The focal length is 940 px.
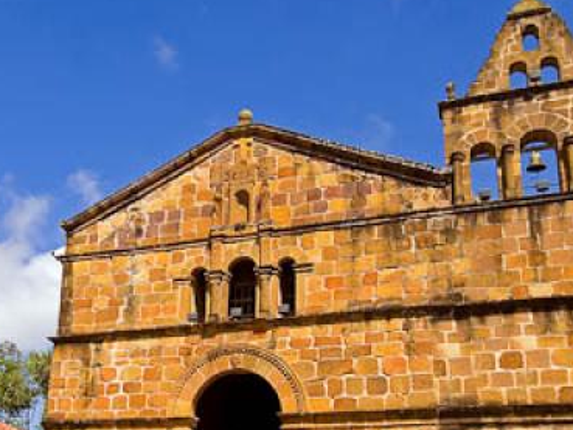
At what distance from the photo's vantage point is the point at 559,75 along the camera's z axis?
58.7ft

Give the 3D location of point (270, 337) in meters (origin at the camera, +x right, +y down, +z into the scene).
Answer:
(-0.30, 2.30, 17.59)

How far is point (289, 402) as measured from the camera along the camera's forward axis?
17.1m

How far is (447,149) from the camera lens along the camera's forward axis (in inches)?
707

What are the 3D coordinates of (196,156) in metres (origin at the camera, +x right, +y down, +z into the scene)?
(-1.89, -1.24, 19.56)

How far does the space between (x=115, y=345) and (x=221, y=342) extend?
2263mm

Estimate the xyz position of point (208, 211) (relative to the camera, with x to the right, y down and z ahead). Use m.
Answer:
(-1.59, -0.06, 19.05)

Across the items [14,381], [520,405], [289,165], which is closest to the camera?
[520,405]

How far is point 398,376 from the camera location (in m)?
16.6

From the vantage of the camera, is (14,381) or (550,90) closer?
(550,90)

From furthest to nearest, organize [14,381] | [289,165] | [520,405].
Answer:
1. [14,381]
2. [289,165]
3. [520,405]

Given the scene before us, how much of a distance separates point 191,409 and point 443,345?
15.8 feet

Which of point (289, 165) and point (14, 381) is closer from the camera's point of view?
point (289, 165)

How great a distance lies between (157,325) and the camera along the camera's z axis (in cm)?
1840

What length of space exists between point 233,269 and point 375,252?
2.90m

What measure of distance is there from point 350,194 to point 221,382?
5174 millimetres

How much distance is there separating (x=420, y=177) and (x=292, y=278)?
10.00 feet

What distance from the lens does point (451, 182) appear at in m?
17.7

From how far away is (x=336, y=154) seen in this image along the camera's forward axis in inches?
731

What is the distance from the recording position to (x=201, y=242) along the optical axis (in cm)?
1878

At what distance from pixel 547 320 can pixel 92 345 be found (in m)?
8.66

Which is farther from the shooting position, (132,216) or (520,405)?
(132,216)

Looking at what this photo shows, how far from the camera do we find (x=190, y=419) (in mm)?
17532
